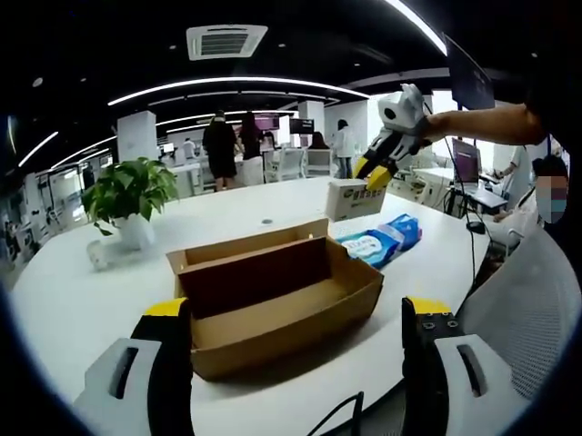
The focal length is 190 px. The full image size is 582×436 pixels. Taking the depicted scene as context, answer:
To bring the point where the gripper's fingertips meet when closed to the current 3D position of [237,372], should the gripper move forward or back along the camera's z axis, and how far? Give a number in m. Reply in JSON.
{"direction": "forward", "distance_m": 0.058}

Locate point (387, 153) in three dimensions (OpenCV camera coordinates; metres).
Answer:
(0.168, -0.118, 0.316)

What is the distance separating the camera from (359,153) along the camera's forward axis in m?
4.57

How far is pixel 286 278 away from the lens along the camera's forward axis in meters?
0.35

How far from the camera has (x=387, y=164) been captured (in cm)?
28.2

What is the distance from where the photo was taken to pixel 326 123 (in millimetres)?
6887

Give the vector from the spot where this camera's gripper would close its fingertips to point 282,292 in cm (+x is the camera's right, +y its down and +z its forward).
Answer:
(-2.7, 9.5, 22.6)

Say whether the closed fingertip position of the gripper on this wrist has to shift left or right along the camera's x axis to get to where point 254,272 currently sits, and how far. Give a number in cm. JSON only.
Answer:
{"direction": "left", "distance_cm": 7.3}

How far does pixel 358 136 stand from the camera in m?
5.72

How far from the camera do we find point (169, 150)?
16.247 feet

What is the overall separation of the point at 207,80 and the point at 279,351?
4650mm

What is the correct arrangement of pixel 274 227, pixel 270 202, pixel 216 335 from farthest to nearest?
pixel 270 202, pixel 274 227, pixel 216 335

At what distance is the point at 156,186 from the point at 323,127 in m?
7.11

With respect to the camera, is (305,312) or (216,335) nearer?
(216,335)

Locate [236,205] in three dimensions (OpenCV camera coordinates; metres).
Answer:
(-0.278, -0.049, 0.854)

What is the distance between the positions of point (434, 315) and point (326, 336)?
20.4cm

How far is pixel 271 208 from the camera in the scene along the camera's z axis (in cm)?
79.8

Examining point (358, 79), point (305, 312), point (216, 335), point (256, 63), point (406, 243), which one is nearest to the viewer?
point (216, 335)

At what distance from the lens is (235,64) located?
9.659 ft

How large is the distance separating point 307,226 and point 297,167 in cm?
266.0

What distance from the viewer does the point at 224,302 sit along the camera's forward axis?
0.999ft

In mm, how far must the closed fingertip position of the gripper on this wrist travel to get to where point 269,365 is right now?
178

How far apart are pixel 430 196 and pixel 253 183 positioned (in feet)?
9.26

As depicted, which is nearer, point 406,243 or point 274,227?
point 406,243

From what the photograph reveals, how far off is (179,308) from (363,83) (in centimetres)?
583.1

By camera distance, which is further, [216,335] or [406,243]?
[406,243]

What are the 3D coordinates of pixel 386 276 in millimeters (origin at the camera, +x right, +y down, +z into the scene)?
(194, 132, 376)
